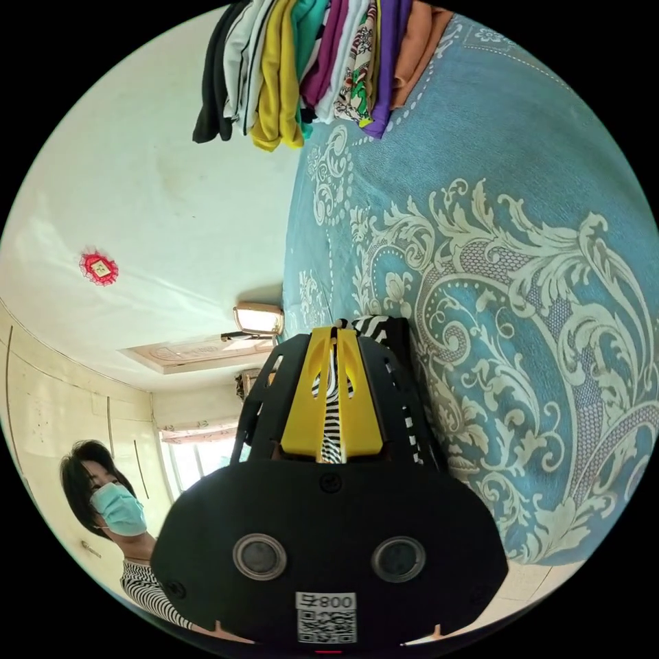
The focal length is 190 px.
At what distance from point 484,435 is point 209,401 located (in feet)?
11.999

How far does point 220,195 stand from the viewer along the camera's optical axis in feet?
1.661

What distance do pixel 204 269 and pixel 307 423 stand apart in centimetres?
100.3

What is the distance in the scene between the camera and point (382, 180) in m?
0.170

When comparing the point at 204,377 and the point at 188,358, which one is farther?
the point at 204,377

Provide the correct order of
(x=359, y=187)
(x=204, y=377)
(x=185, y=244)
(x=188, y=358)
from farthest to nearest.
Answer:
(x=204, y=377), (x=188, y=358), (x=185, y=244), (x=359, y=187)

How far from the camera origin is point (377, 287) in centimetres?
22.1

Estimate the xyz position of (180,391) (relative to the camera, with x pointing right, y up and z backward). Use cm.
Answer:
(-267.8, -103.6, -274.1)

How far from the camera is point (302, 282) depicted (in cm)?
60.1

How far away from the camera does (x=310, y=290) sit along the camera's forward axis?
52.9 centimetres

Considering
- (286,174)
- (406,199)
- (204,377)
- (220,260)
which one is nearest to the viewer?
(406,199)

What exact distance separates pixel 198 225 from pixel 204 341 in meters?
1.318

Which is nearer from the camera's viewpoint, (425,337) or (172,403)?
(425,337)

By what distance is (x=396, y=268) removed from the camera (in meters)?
0.181

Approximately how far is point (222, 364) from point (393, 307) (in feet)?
8.153

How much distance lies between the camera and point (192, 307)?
3.330 feet

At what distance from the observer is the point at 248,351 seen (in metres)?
2.196

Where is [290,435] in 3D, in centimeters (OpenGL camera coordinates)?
(-1.4, -3.7, -6.3)

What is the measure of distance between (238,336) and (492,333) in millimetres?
1669

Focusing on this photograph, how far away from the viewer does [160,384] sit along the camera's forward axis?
2.249m

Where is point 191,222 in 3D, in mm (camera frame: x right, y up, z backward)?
(-527, 426, -549)

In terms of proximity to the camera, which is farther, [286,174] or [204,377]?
[204,377]
